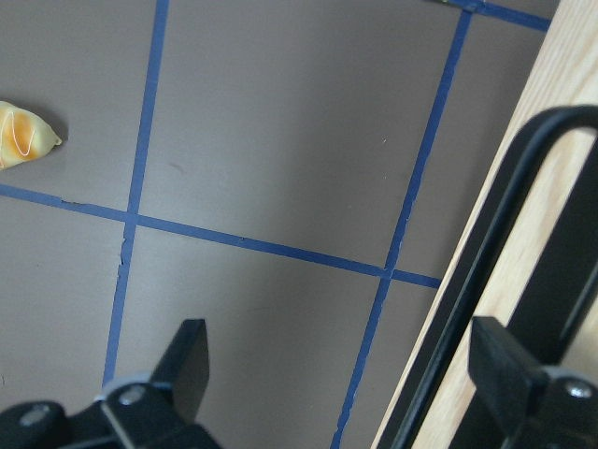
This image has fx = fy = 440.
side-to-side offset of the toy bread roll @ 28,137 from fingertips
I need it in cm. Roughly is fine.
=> Estimate: 24 cm to the left.
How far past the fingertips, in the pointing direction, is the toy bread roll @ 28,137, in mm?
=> Close to 200 mm.
